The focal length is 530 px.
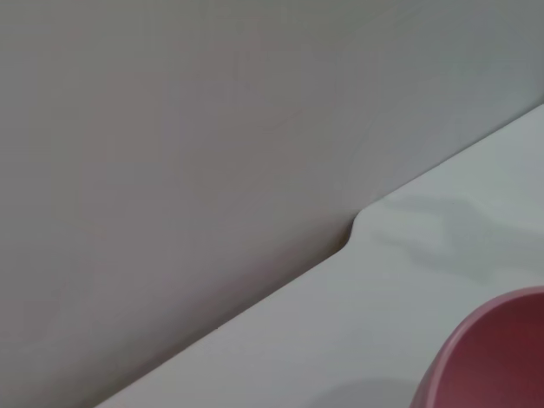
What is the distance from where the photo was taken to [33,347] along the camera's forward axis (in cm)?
29.2

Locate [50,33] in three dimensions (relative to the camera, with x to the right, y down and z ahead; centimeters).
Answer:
(-8.9, -6.8, 21.4)

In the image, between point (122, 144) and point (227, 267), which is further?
point (227, 267)

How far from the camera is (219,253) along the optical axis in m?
0.365

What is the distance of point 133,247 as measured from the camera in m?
0.306

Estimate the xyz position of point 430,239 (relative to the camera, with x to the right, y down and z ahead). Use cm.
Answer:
(13.4, 3.0, 45.0)

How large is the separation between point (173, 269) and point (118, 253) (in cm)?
4.8

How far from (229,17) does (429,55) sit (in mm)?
213

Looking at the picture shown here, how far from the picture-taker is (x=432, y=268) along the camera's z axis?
0.421 m

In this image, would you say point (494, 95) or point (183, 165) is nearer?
point (183, 165)

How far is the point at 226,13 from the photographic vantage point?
26.7 centimetres

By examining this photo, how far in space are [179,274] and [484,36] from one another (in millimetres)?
339

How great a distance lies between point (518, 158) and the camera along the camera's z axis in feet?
1.842

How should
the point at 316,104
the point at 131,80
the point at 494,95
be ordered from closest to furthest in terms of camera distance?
the point at 131,80 < the point at 316,104 < the point at 494,95

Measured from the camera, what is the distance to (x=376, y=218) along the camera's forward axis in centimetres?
47.0

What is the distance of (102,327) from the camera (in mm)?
322

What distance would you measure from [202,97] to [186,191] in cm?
5.9

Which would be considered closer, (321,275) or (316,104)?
(316,104)

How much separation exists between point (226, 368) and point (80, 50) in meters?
0.212

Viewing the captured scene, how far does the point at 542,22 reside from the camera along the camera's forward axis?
54.5 centimetres

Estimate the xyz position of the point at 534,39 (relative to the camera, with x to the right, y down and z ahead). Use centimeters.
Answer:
(27.1, -17.0, 55.3)

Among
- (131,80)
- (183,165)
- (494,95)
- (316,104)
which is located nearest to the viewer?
(131,80)

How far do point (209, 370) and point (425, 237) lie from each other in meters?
0.218
